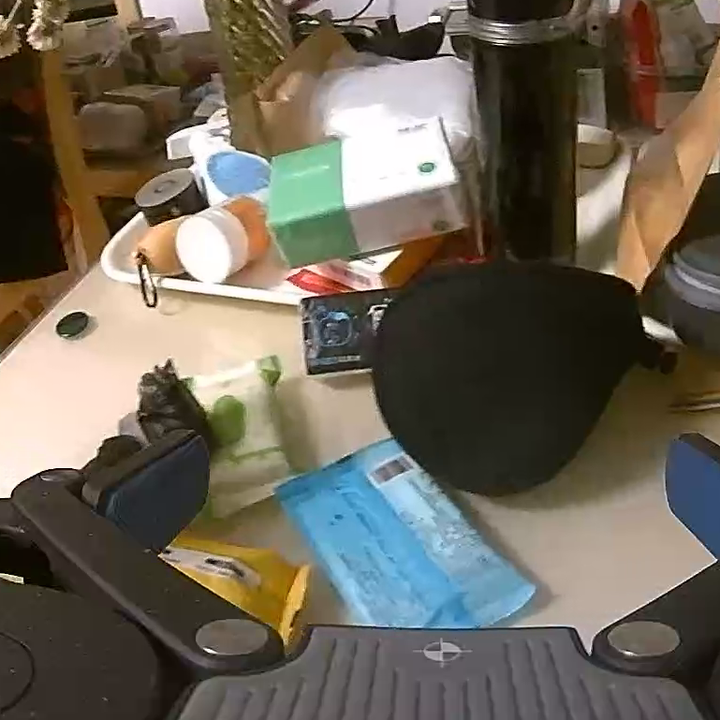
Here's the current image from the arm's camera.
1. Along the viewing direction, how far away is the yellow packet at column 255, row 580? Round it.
30cm
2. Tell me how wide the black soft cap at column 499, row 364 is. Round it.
11cm
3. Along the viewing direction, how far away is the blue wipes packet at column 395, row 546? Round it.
33cm
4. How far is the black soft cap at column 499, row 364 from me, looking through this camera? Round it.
33cm
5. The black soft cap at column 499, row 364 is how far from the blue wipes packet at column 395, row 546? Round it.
10cm
